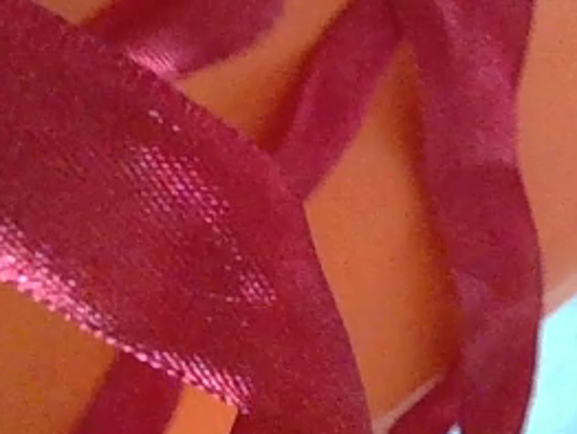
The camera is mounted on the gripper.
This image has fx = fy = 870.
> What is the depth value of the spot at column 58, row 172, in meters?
0.079 meters.
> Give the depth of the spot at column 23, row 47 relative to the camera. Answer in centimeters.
7.7 centimeters.
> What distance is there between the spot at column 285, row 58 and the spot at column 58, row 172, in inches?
2.3 inches.
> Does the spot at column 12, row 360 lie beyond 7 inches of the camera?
No.
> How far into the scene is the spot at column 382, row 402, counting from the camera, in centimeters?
19.5 centimeters.
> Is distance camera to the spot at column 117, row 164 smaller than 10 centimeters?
Yes.
